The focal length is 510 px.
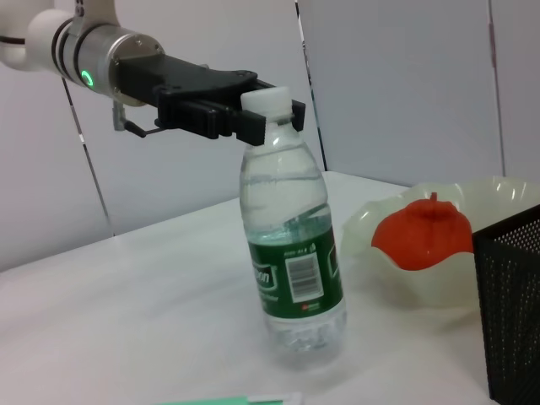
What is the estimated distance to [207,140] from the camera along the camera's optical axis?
0.88 meters

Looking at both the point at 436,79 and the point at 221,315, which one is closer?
the point at 221,315

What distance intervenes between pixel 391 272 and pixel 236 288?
193 millimetres

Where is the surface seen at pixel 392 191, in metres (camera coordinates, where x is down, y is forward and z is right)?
(-0.018, 0.775, 0.177)

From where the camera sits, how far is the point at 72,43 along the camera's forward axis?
1.270ft

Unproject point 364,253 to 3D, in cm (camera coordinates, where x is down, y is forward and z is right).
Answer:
(4.4, 44.7, 7.8)

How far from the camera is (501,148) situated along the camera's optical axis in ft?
2.01

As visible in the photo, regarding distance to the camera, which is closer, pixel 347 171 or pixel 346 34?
pixel 346 34

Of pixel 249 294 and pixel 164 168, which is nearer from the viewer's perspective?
pixel 249 294

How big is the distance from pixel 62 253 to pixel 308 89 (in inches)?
19.76

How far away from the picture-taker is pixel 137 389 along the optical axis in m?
0.41

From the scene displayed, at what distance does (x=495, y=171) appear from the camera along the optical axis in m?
0.63

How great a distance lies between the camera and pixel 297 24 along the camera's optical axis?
894 millimetres

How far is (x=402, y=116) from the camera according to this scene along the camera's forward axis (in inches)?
29.26

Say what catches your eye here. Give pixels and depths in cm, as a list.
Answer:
- bottle (290, 253): 34.1 cm

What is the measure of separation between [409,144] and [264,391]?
0.48 meters

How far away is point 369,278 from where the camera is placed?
0.51 meters

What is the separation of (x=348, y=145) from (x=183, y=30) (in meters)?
0.33
